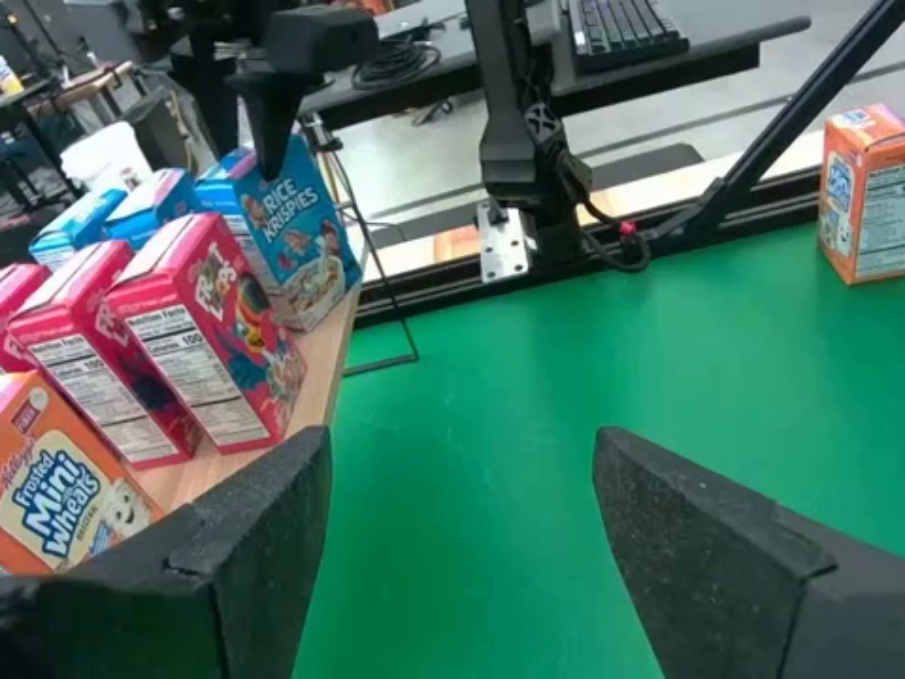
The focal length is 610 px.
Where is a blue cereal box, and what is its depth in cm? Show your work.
Pixel: (279, 214)
Opposite edges: (237, 151), (338, 299)
Size in pixels = √((338 − 237)² + (299 − 151)²) = 179 px
Actual size ≈ 12.4 cm
Depth = focal length × actual size / size in pixels = 610 × 12.4 / 179 = 42.3 cm
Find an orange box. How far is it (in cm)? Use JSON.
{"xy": [2, 496], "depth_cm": 23.3}
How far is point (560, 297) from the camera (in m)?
0.621
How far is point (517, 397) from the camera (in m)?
0.535
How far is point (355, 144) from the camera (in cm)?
368.1
